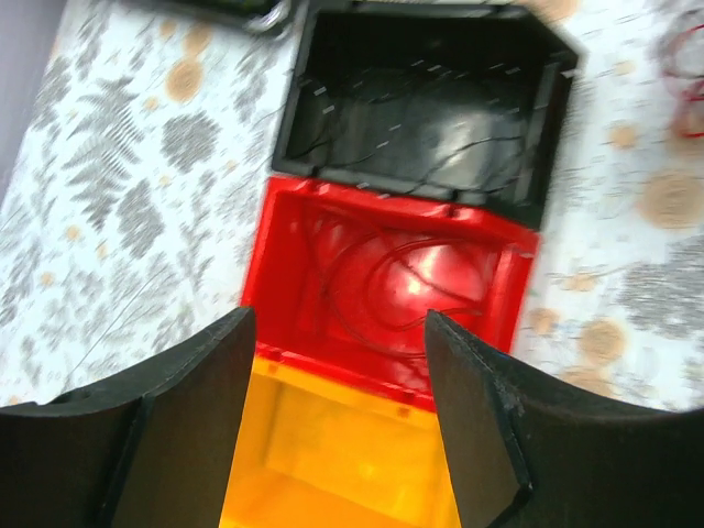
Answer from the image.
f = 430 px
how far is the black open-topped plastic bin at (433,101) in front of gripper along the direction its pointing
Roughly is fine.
Around 23 cm to go.
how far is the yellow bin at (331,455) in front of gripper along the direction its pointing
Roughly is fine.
Around 2 cm to go.
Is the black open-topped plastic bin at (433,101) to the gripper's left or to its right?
Right.
